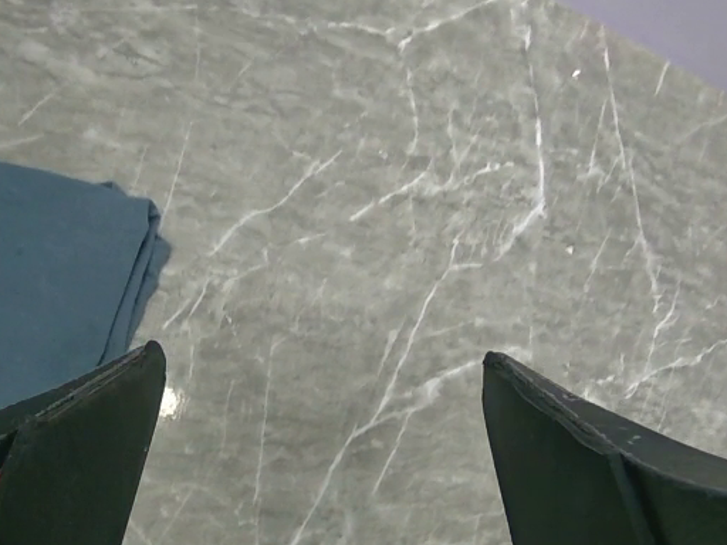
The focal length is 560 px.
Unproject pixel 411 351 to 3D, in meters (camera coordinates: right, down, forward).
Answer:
(0.032, 0.054, 0.380)

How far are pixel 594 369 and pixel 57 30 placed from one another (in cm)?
45.5

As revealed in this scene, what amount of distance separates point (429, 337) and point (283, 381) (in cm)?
11.0

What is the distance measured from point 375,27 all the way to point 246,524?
1.296ft

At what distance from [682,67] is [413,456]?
553 mm

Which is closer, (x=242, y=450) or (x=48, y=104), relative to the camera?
(x=242, y=450)

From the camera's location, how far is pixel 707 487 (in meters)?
0.06

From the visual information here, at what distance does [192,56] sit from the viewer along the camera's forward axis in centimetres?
39.7

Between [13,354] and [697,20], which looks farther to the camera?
[697,20]

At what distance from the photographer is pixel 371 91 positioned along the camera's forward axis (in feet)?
1.47

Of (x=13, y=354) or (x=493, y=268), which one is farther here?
(x=493, y=268)

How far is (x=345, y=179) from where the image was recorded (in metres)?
0.41

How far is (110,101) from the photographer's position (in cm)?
36.0

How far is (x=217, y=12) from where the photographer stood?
41.9 centimetres

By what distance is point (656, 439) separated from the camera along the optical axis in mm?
89

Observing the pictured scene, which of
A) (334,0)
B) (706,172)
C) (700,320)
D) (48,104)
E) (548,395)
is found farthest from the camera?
(706,172)

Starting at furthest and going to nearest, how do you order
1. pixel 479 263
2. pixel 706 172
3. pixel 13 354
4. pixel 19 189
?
pixel 706 172, pixel 479 263, pixel 19 189, pixel 13 354

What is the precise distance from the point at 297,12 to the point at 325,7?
2.7cm

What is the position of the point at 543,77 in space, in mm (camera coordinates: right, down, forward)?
(170, -184, 538)

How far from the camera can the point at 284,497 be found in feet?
1.03

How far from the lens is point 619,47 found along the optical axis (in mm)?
604

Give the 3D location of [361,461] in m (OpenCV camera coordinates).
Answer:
(-0.001, 0.118, 0.340)

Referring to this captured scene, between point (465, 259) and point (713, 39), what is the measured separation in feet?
1.37
